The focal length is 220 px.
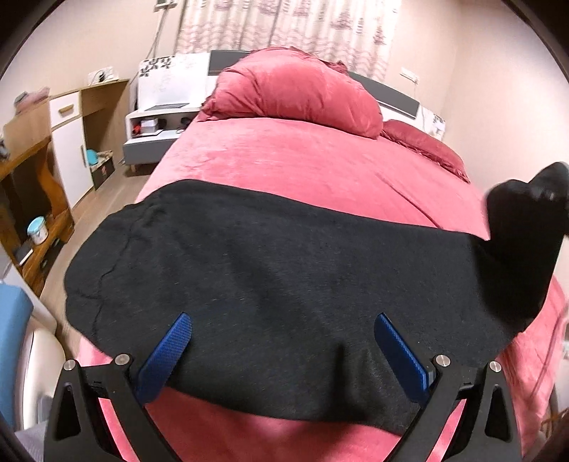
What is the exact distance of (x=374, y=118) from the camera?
866 mm

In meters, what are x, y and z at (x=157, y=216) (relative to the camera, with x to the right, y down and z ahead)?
(-0.131, -0.031, 0.200)

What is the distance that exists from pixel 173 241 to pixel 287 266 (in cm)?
11.5

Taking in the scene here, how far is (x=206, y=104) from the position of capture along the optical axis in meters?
0.70

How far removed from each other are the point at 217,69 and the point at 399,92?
1.60 m

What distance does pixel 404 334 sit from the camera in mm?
81

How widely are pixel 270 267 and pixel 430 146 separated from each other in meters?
1.40

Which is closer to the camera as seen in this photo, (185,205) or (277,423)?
(277,423)

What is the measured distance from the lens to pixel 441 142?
1028 millimetres

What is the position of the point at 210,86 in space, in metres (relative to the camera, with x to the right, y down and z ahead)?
(-0.518, -1.151, 1.186)

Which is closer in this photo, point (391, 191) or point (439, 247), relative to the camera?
point (439, 247)

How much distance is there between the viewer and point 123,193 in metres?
1.07

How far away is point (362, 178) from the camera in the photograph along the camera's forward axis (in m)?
0.43

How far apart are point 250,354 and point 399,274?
0.585 ft

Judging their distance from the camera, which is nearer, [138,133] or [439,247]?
[439,247]

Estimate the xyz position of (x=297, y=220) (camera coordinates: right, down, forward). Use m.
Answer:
(0.016, -0.028, 0.237)

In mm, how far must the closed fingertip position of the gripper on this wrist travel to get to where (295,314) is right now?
39

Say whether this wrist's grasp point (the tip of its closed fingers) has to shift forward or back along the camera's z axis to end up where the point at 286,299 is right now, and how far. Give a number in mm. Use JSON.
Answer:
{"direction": "forward", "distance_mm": 43}

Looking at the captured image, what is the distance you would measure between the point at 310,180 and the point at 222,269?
0.25 meters

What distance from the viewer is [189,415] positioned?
0.10 metres

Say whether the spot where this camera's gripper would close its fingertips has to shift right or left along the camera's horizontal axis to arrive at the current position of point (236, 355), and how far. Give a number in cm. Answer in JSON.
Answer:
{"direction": "left", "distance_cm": 3.0}

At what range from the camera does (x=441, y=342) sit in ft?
0.50

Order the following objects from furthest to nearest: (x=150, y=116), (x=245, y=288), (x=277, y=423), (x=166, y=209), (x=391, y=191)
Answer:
(x=150, y=116) → (x=391, y=191) → (x=166, y=209) → (x=245, y=288) → (x=277, y=423)

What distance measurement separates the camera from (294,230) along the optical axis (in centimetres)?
22.7

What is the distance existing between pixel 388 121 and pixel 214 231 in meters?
1.51

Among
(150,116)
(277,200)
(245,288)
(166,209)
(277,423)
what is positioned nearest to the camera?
(277,423)

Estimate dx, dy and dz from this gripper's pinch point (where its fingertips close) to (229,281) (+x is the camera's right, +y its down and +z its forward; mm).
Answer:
(-45, -6, 48)
